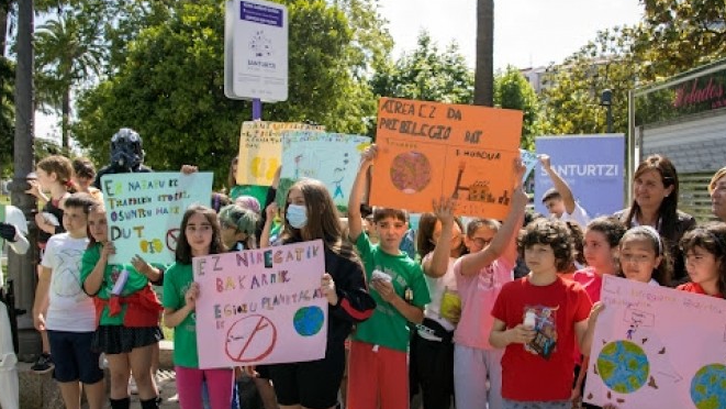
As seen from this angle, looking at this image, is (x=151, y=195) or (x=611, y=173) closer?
(x=151, y=195)

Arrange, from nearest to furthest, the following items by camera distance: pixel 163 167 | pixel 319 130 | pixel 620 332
pixel 620 332, pixel 319 130, pixel 163 167

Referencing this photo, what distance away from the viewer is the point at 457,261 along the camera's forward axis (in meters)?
4.22

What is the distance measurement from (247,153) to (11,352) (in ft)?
8.76

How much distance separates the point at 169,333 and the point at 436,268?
541cm

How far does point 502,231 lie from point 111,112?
12.2 m

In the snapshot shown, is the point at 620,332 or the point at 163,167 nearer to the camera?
the point at 620,332

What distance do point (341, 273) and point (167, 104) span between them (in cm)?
1149

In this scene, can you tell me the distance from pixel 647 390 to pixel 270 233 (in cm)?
294

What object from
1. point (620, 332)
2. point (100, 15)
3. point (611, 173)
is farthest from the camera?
point (100, 15)

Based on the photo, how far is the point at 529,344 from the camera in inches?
136

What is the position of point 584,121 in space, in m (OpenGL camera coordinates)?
(8.77, 3.28, -26.07)

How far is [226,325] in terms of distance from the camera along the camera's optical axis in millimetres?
3758

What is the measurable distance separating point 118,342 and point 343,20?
13008mm

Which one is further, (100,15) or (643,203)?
(100,15)

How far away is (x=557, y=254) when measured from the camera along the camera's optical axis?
11.8 feet

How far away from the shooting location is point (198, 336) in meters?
3.78

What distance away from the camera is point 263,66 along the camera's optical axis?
711cm

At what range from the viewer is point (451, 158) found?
4.11 m

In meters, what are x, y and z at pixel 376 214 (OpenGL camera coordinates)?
(0.09, -0.07, -4.28)

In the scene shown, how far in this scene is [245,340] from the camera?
3733 mm

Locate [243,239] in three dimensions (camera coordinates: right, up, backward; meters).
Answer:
(-0.82, -0.24, -4.54)

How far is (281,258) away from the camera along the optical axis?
3650 mm
